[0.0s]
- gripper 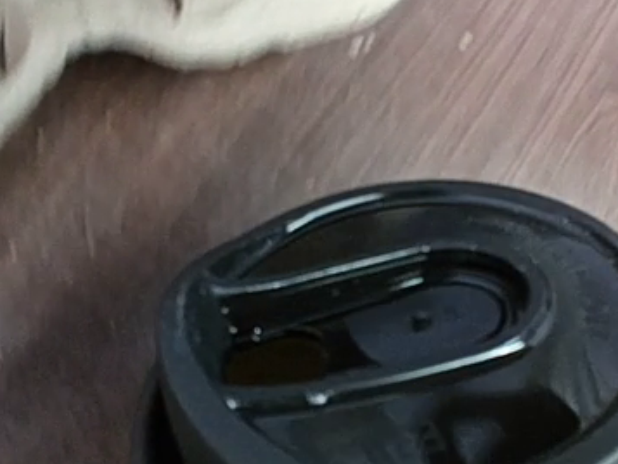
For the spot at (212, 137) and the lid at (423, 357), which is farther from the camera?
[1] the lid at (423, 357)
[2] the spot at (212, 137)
2
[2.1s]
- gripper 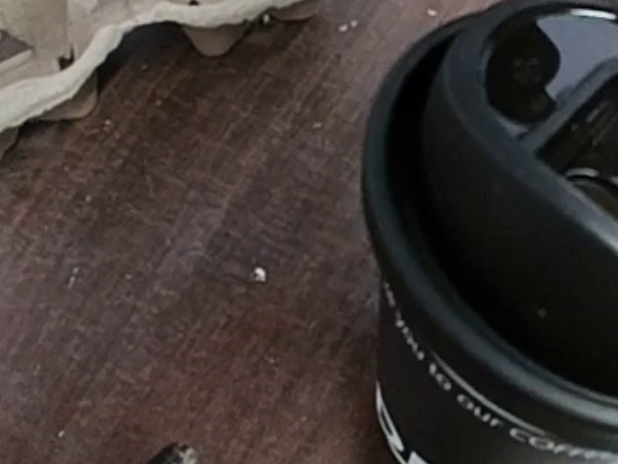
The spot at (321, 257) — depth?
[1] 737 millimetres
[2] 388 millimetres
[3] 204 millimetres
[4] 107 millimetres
3
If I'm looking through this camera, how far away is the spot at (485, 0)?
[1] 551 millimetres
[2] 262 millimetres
2
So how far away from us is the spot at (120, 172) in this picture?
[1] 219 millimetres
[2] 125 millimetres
1
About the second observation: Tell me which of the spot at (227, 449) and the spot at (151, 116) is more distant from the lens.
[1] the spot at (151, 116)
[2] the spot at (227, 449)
1
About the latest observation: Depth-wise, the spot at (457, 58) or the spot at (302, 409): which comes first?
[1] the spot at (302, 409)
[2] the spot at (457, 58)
2
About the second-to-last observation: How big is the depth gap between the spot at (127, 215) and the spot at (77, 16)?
33 millimetres
